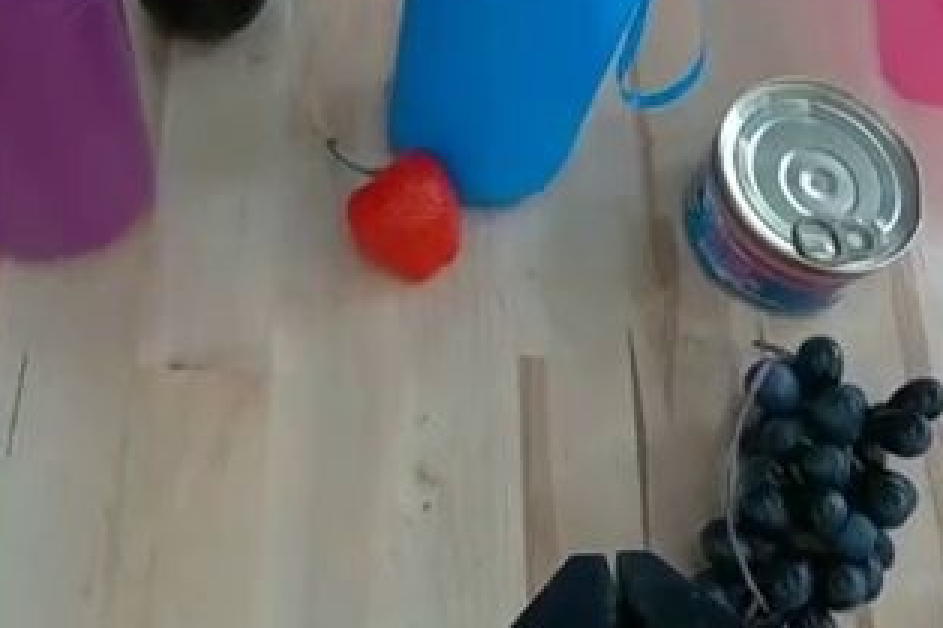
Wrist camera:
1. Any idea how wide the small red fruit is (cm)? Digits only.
4.0
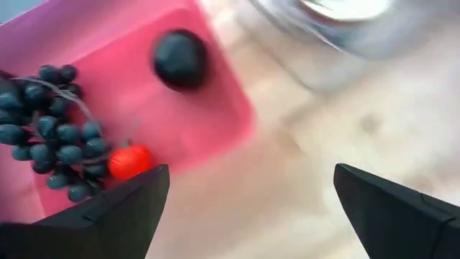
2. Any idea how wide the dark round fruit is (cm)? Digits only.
4.9
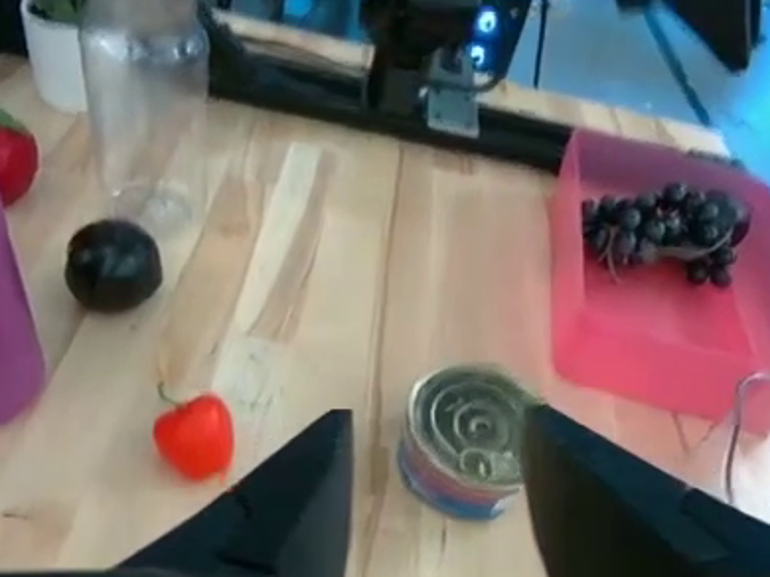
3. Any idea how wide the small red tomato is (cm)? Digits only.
3.8
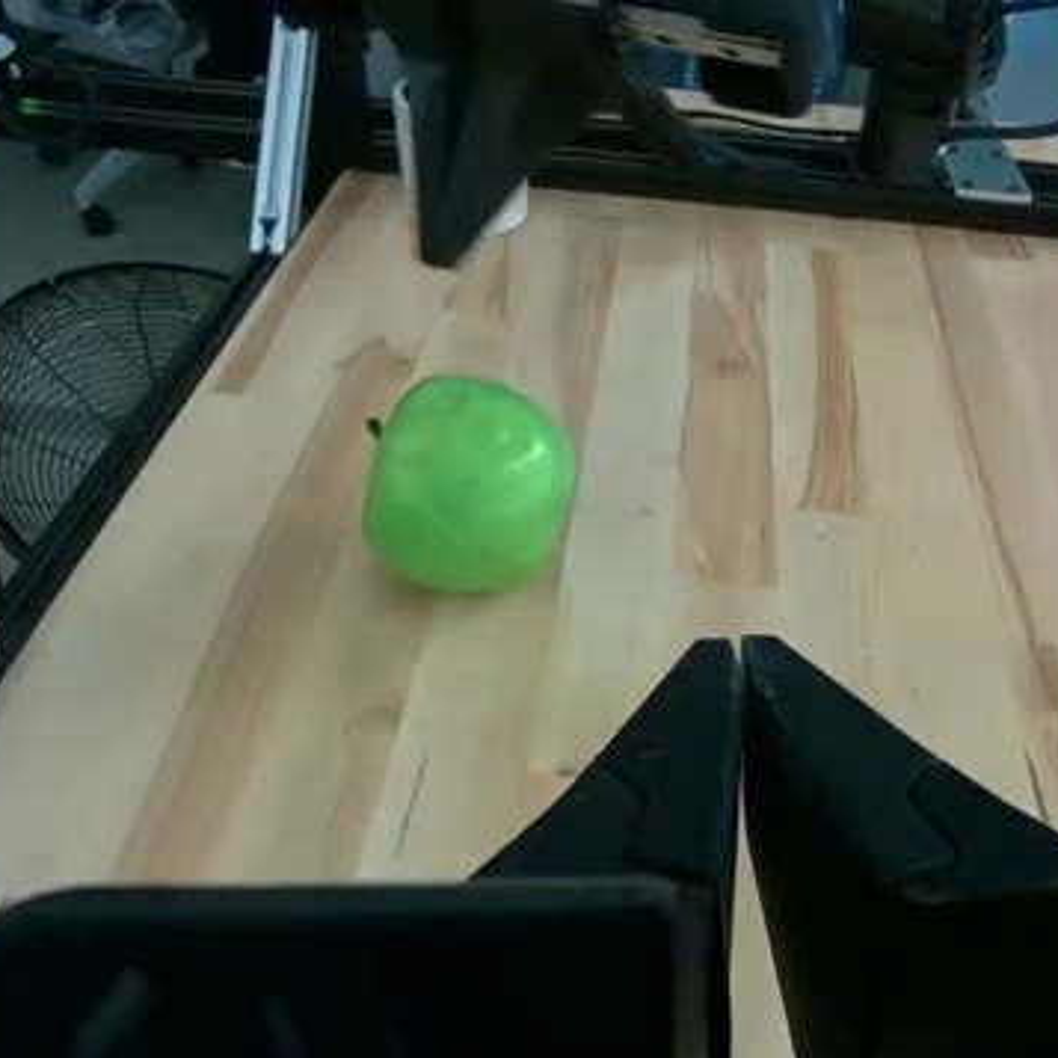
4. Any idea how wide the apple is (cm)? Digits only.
7.4
